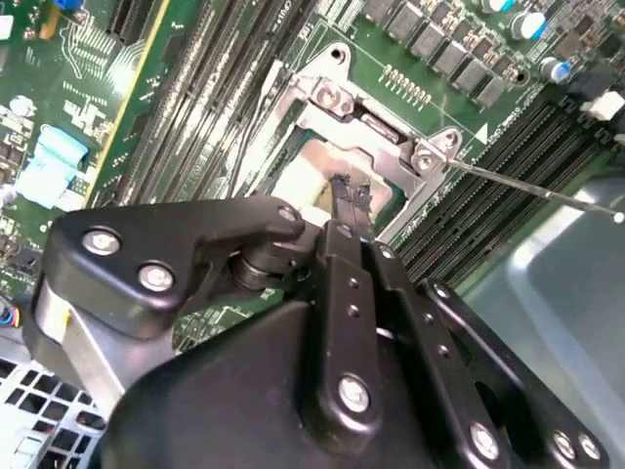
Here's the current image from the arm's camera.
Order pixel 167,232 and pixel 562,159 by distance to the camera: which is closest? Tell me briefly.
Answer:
It's pixel 167,232.
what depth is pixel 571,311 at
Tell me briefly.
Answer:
Roughly 14.9 centimetres.
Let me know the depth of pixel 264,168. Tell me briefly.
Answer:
Somewhere near 15.9 centimetres.
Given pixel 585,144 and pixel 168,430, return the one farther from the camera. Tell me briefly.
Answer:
Pixel 585,144 is further.
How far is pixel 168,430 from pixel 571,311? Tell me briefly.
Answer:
That's roughly 15.5 centimetres.
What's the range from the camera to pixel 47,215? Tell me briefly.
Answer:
Maybe 17.7 centimetres.
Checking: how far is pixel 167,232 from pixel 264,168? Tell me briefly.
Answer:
About 8.2 centimetres.
